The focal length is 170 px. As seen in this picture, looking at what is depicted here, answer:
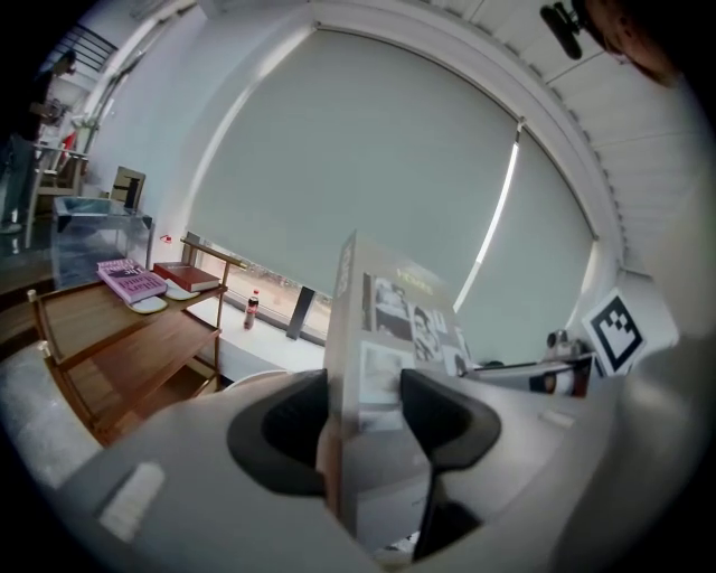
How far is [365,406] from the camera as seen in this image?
0.086 m

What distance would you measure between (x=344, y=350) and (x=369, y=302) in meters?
0.038

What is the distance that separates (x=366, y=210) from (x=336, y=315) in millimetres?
795

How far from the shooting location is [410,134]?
2.348 ft

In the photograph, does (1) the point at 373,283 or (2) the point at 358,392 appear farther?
(1) the point at 373,283

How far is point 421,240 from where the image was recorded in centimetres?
85.5

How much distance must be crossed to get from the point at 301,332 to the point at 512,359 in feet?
5.773

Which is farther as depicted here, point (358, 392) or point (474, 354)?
point (474, 354)

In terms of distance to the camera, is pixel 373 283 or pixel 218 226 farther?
pixel 218 226

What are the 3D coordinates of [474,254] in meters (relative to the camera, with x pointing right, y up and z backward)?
(0.666, 0.198, -0.899)

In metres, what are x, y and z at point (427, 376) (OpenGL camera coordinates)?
(0.034, -0.048, -0.081)

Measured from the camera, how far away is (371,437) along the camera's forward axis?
3.08 inches

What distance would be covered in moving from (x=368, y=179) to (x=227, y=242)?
831 millimetres

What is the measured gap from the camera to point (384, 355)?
105 millimetres

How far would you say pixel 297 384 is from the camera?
71 mm

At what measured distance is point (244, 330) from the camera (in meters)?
0.808

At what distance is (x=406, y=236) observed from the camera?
845 mm

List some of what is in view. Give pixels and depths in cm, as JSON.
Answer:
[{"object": "book", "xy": [386, 336], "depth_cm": 11.1}]
